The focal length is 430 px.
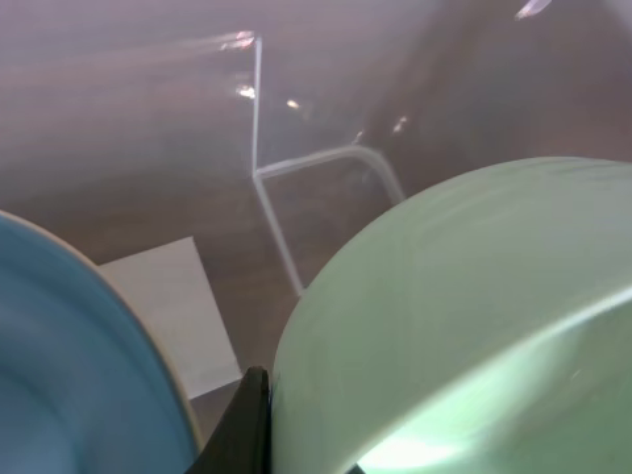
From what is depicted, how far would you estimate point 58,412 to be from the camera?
0.15m

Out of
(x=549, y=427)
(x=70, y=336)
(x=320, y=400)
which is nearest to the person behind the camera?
(x=320, y=400)

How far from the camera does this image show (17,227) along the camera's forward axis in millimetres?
127

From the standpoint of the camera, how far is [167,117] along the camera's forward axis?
0.23 meters

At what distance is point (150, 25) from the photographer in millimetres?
246

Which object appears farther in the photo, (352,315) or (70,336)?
(70,336)

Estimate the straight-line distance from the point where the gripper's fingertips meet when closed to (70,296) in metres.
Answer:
0.09

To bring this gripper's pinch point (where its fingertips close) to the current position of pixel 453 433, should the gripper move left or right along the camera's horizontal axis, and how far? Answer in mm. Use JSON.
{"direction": "right", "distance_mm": 47}

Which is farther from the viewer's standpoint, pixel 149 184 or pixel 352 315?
pixel 149 184

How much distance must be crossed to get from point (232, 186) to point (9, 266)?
0.370ft

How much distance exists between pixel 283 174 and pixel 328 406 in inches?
7.14

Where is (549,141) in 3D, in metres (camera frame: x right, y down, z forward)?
(0.151, -0.062, 0.291)

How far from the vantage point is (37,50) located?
0.731ft

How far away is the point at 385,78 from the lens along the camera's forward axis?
27.6 centimetres

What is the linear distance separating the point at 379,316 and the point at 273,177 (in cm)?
17.4

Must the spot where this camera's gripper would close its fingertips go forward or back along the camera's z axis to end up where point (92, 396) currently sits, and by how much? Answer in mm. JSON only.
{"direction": "forward", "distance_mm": 50}

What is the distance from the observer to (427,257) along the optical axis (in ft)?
0.23

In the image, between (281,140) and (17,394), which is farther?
(281,140)

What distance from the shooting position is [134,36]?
24.1 cm

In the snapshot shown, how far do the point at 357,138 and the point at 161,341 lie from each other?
15.6 centimetres

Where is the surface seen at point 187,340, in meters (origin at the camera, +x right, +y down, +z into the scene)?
(-0.059, 0.047, 0.192)

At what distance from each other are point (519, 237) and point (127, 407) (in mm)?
132

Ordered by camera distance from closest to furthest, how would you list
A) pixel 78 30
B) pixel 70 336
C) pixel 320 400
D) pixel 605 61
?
pixel 320 400 < pixel 70 336 < pixel 78 30 < pixel 605 61

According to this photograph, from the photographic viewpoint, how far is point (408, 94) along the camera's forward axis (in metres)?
0.28

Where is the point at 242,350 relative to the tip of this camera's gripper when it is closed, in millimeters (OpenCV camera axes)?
(-25, 19, 103)

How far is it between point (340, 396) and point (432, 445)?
0.07m

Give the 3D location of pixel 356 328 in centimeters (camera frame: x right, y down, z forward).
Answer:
(0.6, 1.4, 6.8)
